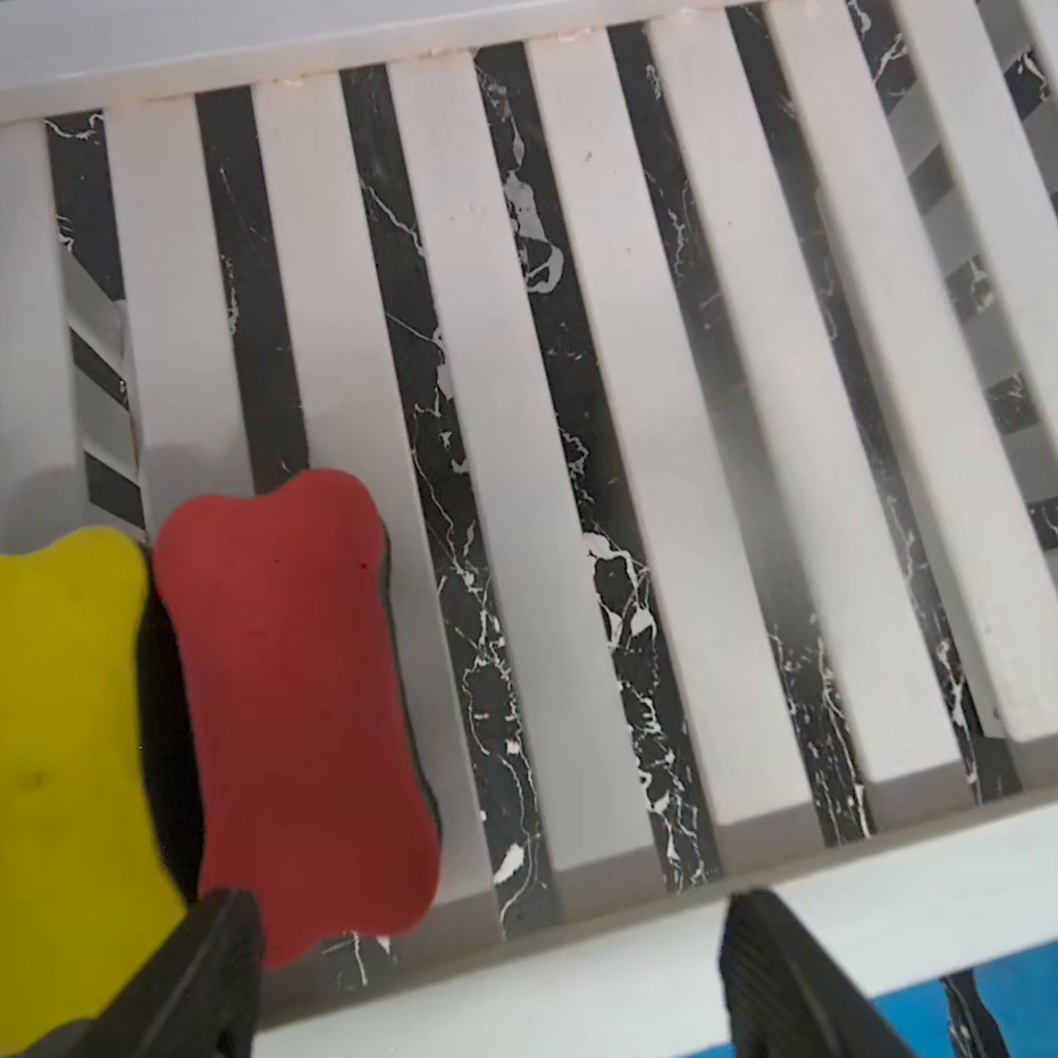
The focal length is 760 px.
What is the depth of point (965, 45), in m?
0.18
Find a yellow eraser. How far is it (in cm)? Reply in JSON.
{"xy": [40, 778], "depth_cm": 11.7}
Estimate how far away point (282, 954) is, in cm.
11.5
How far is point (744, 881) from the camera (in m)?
0.13
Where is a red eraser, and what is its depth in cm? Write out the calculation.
Position in the image: (297, 706)
Opposite edges: (194, 738), (404, 699)
Apparent span = √((404 - 194)² + (738 - 699)²) = 214 px
Real span ≈ 3.3 cm
Depth = focal length × real span / apparent span = 760 × 3.3 / 214 = 11.7 cm
